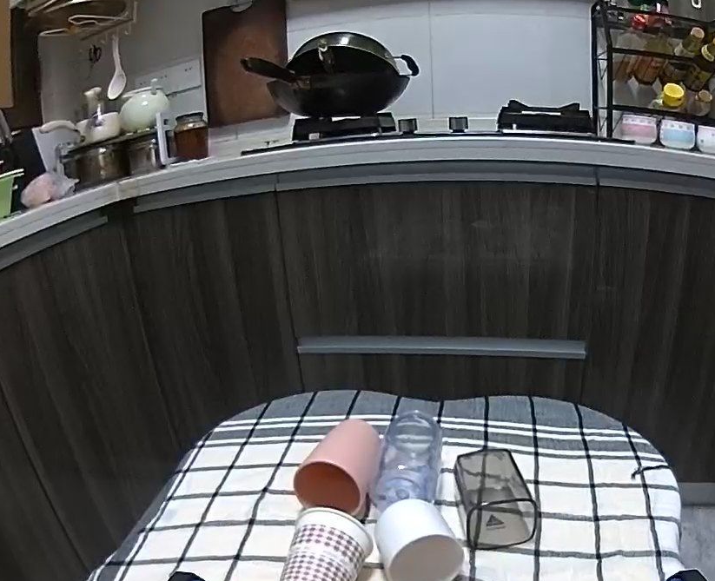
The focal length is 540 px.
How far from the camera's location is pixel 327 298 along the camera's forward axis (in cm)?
108.6

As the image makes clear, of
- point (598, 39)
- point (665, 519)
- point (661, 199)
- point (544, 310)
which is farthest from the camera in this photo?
point (598, 39)

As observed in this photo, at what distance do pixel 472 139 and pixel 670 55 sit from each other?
2.184ft

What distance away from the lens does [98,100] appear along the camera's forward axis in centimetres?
148.5

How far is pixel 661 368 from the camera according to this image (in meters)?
0.946

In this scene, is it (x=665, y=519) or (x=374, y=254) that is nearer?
(x=665, y=519)

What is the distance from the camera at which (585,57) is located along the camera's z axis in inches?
51.45

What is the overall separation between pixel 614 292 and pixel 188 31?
146.2cm

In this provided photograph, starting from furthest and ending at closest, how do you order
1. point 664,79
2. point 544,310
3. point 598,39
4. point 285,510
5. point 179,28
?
point 179,28 → point 598,39 → point 664,79 → point 544,310 → point 285,510

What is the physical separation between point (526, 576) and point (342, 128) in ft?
3.385

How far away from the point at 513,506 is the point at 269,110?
4.562ft

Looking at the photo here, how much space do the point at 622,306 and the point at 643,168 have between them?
275mm

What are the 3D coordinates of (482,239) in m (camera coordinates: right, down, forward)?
(0.227, -0.100, 0.973)

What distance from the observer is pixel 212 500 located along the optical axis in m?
0.559

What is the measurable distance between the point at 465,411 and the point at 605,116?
91.1 cm

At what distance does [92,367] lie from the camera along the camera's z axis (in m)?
1.025

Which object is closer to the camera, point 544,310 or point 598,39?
point 544,310

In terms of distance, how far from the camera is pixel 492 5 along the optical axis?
1.331 m

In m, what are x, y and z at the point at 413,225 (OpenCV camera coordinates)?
(0.102, -0.124, 0.996)

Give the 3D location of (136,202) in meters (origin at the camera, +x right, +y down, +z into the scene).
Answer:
(-0.491, -0.216, 1.117)

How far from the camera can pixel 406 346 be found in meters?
1.071

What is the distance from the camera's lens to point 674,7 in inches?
43.47

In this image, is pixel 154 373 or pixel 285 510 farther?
pixel 154 373
